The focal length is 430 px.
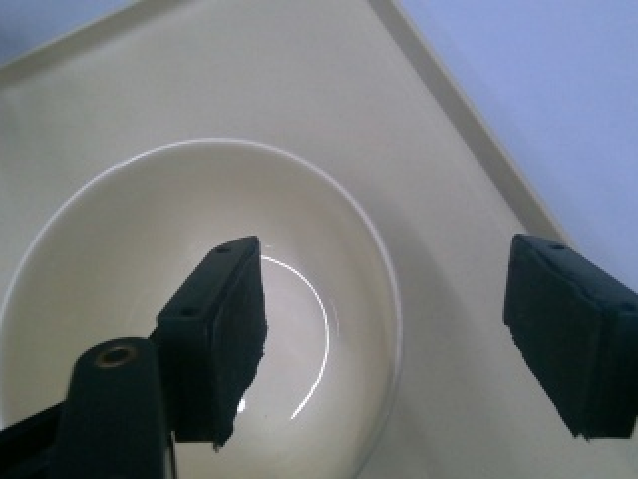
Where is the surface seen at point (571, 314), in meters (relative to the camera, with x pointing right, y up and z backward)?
(0.044, -0.013, -0.072)

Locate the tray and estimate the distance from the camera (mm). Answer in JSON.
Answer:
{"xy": [443, 240], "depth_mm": 187}

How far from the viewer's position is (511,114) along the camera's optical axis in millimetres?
201

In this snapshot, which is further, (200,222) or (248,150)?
(200,222)

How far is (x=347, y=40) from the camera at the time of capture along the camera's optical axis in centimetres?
22.2

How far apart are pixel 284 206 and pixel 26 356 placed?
0.308 ft

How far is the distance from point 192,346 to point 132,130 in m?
0.187

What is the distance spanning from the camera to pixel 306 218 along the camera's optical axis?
160 millimetres

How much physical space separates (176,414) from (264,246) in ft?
0.406

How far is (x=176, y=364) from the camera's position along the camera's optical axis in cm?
7.0

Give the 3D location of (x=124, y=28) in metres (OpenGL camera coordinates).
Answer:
(-0.105, 0.114, -0.241)

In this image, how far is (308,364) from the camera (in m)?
0.181

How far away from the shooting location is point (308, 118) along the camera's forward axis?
0.213 meters

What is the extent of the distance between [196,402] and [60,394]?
0.103m

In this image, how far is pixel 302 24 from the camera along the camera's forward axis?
229 millimetres

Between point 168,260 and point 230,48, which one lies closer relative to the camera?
point 168,260

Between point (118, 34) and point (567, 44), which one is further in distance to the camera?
point (118, 34)

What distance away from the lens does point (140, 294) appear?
0.181 metres
